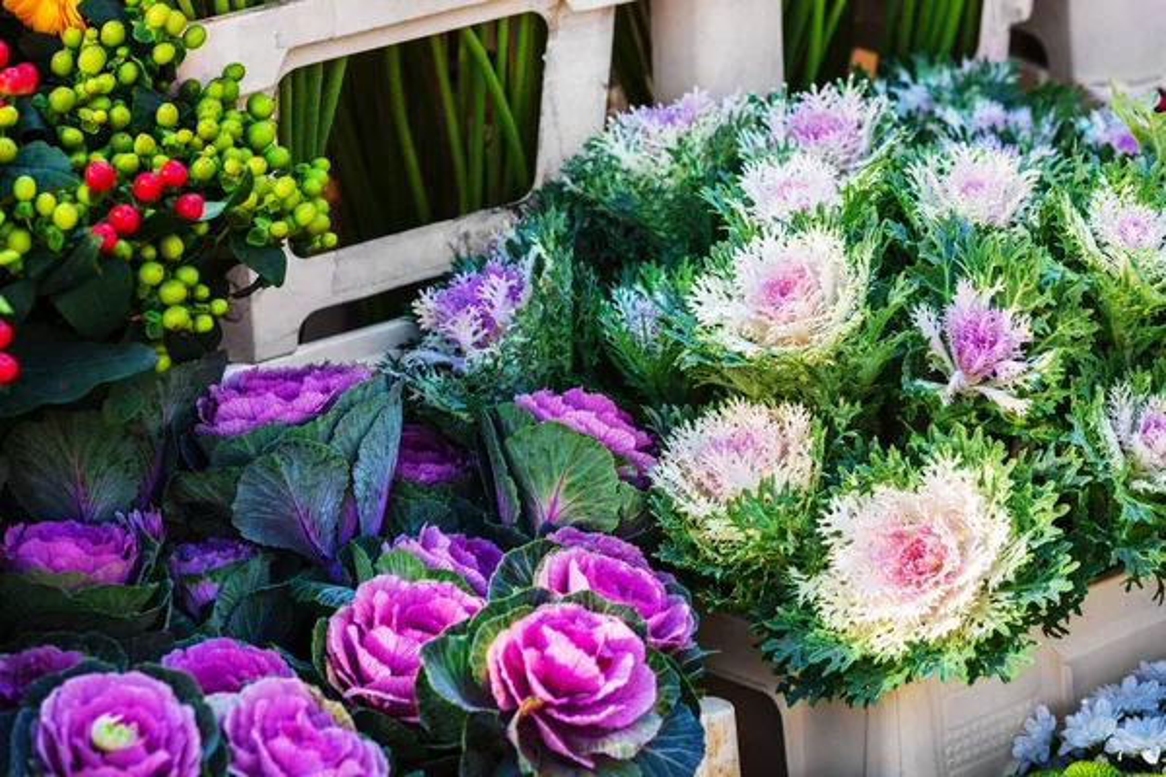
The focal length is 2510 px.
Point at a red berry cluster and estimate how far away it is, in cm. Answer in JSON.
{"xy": [142, 197], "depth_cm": 152.0}
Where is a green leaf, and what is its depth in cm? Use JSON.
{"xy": [377, 463], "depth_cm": 163.6}
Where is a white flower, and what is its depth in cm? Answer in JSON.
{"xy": [916, 562], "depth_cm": 158.9}
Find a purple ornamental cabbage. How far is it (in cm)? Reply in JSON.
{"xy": [274, 397], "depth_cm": 167.7}
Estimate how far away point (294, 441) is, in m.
1.59
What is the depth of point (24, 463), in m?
1.61
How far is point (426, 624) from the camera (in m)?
1.51
